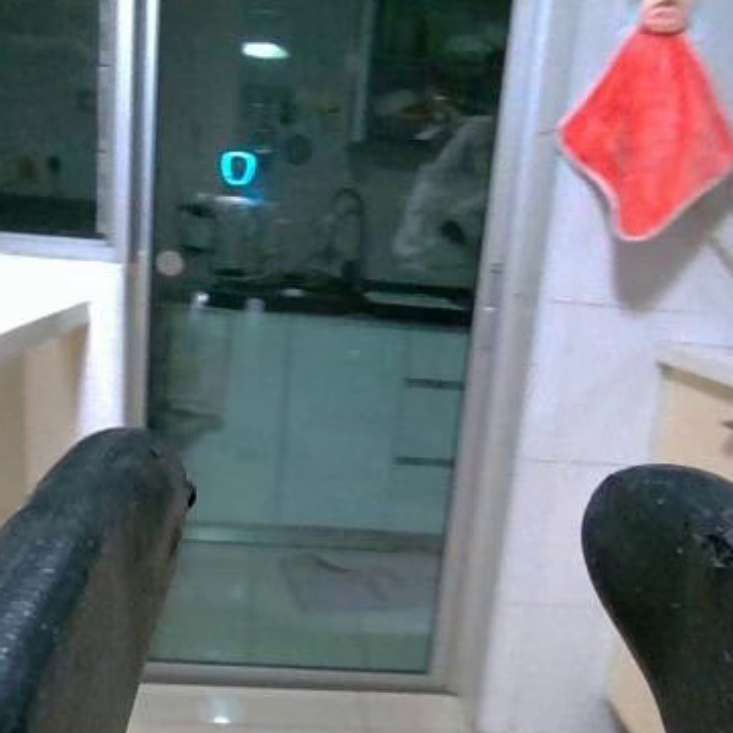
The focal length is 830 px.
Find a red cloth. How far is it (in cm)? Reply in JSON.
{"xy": [648, 134], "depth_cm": 114.2}
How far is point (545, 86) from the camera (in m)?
1.219
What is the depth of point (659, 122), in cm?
113.9
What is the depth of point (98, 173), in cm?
120.6
